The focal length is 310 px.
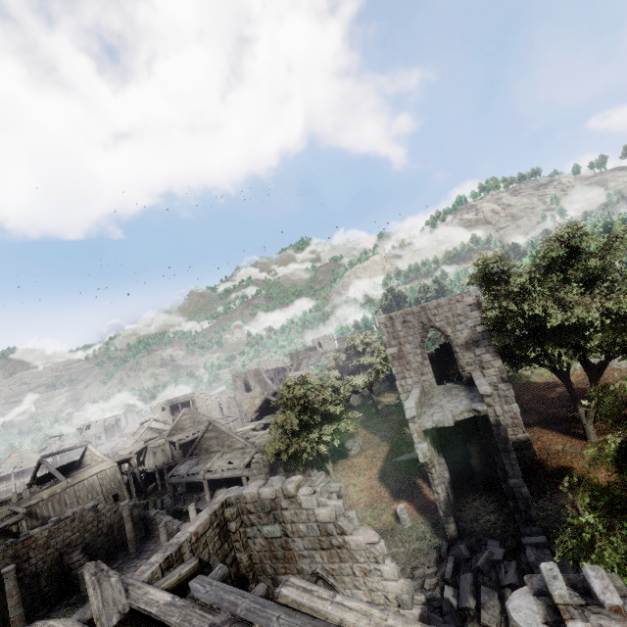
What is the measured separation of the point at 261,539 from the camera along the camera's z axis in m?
11.0

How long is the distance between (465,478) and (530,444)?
4031mm

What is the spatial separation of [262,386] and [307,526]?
175ft

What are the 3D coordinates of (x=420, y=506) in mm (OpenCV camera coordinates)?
(5887, 10564, 17203)

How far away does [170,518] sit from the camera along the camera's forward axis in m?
26.2

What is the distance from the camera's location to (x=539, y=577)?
5082 mm

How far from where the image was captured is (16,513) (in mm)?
29125

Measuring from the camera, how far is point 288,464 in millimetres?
21578

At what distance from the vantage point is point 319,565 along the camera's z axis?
33.5 ft

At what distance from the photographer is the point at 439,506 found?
564 inches

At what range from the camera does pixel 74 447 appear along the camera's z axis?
1515 inches

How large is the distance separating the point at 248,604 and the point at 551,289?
796 inches

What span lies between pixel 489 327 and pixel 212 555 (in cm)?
1633

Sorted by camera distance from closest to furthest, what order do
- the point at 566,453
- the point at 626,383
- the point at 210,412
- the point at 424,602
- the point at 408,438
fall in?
the point at 626,383 → the point at 424,602 → the point at 566,453 → the point at 408,438 → the point at 210,412

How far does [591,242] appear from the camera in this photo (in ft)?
52.1

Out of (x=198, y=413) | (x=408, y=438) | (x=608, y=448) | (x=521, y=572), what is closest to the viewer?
(x=608, y=448)

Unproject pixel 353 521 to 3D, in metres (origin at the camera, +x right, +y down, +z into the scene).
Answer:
(1.30, 6.83, 10.29)

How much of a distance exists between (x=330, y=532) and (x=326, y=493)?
21.8 ft

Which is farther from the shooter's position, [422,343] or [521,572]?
[422,343]

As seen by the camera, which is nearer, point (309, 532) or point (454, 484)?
point (309, 532)

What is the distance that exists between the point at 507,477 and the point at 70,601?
27.1m

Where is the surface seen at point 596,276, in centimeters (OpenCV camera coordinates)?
(1478, -192, 1639)

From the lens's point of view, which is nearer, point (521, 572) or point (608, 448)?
point (608, 448)
